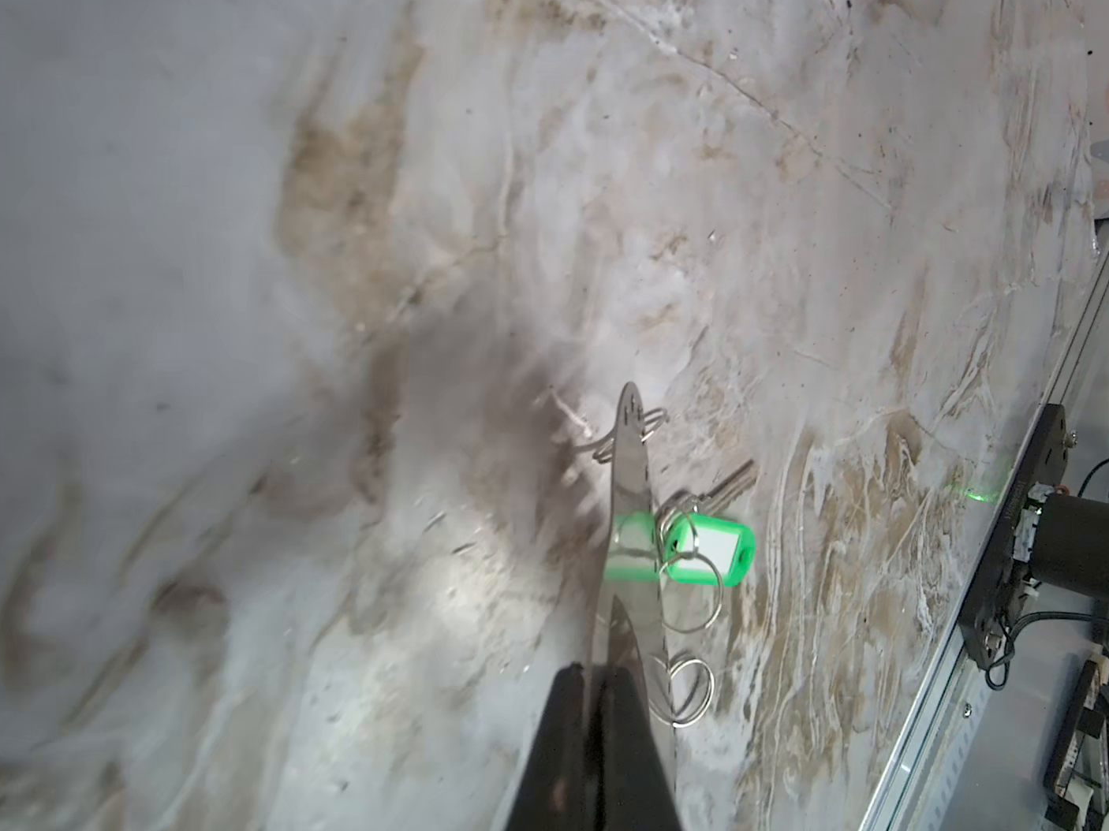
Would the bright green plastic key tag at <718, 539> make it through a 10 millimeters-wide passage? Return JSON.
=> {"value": false}
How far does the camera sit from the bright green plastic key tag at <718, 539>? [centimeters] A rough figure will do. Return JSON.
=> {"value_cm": 19}
